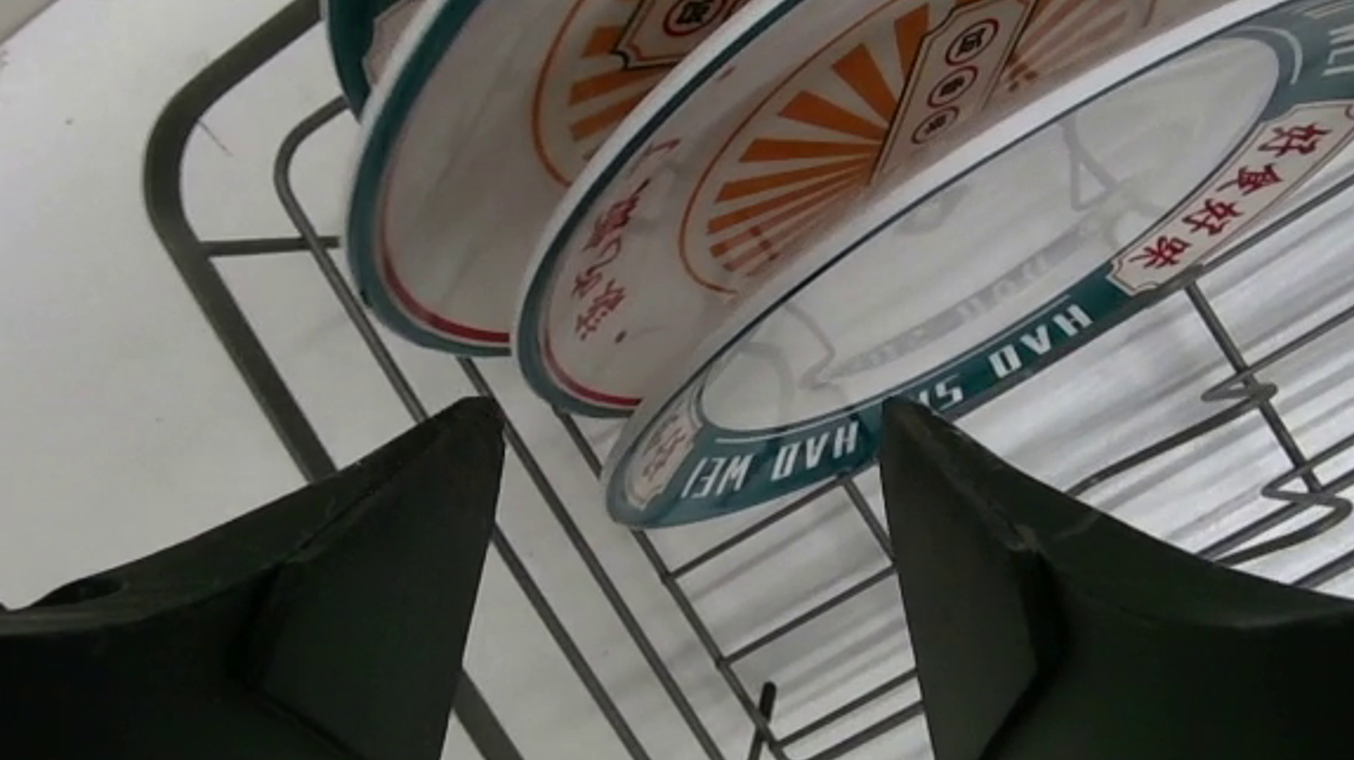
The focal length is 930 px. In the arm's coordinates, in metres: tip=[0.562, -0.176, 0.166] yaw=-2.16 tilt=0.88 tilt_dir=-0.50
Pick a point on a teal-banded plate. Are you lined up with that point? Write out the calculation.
Teal-banded plate: at (798, 397)
Spot straight below the gripper: (751, 361)
Error right in the image ≈ 0.016 m
Error up in the image ≈ -0.005 m
Image right, in the arm's axes = (cos(yaw), sin(yaw)) = (cos(-2.16), sin(-2.16)) = (-0.556, -0.831)
Image up, in the arm's axes = (-sin(yaw), cos(yaw)) = (0.831, -0.556)
Move = error right × image right + error up × image up = 0.016 × (-0.556, -0.831) + (-0.005) × (0.831, -0.556) = (-0.013, -0.011) m
Goal = tip + move = (0.562, -0.176) + (-0.013, -0.011) = (0.549, -0.187) m
Length of the move = √((-0.013)² + (-0.011)²) = 0.017 m
Lined up (within 0.02 m)? 0.017 < 0.02, so yes
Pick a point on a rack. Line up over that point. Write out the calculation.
Rack: at (1296, 527)
Spot straight below the gripper: (751, 361)
Error right in the image ≈ 0.165 m
Error up in the image ≈ -0.050 m
Image right, in the arm's axes = (cos(yaw), sin(yaw)) = (cos(-2.16), sin(-2.16)) = (-0.556, -0.831)
Image up, in the arm's axes = (-sin(yaw), cos(yaw)) = (0.831, -0.556)
Move = error right × image right + error up × image up = 0.165 × (-0.556, -0.831) + (-0.050) × (0.831, -0.556) = (-0.133, -0.109) m
Goal = tip + move = (0.562, -0.176) + (-0.133, -0.109) = (0.429, -0.285) m
Length of the move = √((-0.133)² + (-0.109)²) = 0.172 m
Lined up to begin with (within 0.02 m)? 0.172 ≥ 0.02, so no
